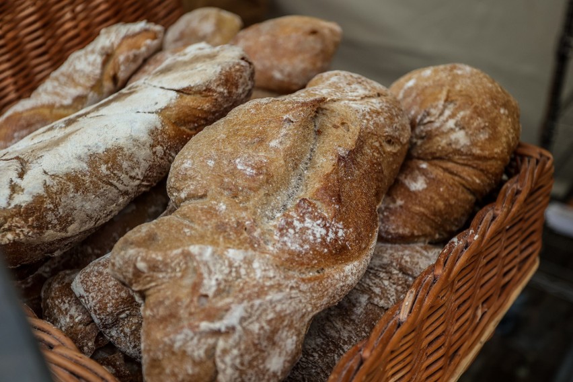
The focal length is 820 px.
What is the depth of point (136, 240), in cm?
59.5
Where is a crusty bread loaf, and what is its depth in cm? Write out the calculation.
Position in the image: (448, 151)
Edges: (413, 241), (477, 69)
Apparent size = √((477 - 413)² + (241 - 69)²) = 184 px
Actual size ≈ 17.0 cm
Depth = focal length × actual size / apparent size = 820 × 17.0 / 184 = 75.8 cm
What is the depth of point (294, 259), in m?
0.60
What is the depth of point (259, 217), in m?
0.61
